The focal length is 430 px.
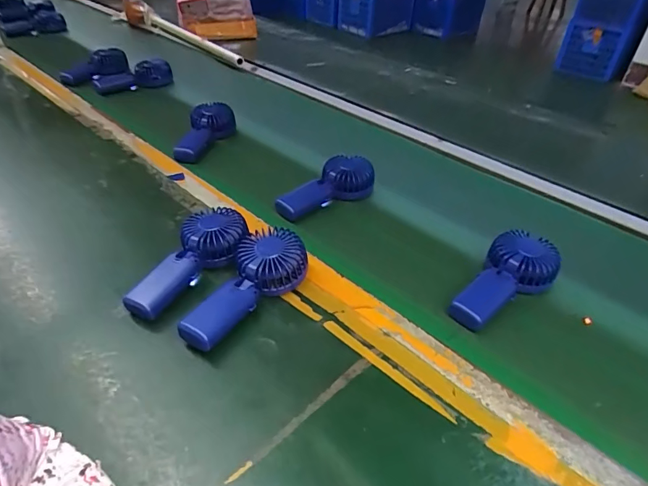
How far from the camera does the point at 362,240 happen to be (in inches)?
23.88

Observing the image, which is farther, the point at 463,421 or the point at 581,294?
the point at 581,294

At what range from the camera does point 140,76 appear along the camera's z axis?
0.982m

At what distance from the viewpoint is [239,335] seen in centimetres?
46.9

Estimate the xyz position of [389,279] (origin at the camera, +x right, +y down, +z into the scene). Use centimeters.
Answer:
(8.9, 4.9, 58.4)

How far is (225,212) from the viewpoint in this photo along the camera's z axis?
1.870 ft

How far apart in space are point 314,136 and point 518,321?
71.7 cm

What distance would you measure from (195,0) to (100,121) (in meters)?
0.575

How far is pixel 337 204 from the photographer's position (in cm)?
69.3

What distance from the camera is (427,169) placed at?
84.8 cm

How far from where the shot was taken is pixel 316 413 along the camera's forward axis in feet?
1.349

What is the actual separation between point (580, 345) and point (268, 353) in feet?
1.182

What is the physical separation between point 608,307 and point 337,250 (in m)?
0.356

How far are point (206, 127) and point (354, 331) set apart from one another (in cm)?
54.5

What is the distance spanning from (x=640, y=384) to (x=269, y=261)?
1.408ft

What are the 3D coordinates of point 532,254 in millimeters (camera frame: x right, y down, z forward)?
(266, 15, 552)

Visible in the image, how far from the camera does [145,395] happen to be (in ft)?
1.358

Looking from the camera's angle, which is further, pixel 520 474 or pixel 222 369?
pixel 222 369

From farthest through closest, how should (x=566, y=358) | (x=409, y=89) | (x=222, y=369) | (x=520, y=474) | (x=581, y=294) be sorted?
(x=409, y=89) → (x=581, y=294) → (x=566, y=358) → (x=222, y=369) → (x=520, y=474)

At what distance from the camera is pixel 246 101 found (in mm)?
1097

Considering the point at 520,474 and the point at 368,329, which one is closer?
the point at 520,474

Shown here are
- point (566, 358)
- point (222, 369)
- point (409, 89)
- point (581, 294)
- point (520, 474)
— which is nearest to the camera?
point (520, 474)

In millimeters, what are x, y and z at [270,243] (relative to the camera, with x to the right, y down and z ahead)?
(-65, 1, 528)
